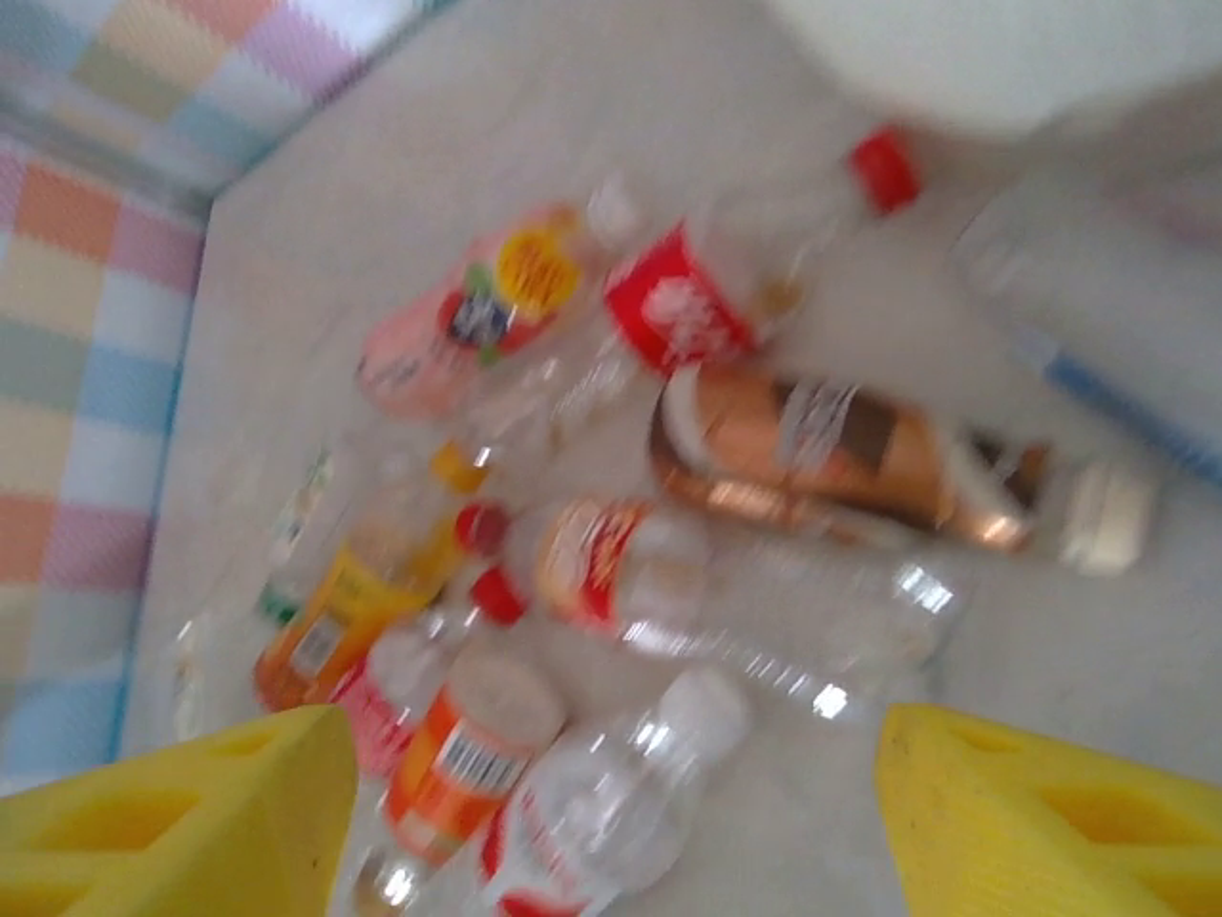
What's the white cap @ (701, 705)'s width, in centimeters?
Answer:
3
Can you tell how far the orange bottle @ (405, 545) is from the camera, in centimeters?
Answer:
41
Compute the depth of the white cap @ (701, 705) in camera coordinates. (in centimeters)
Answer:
29
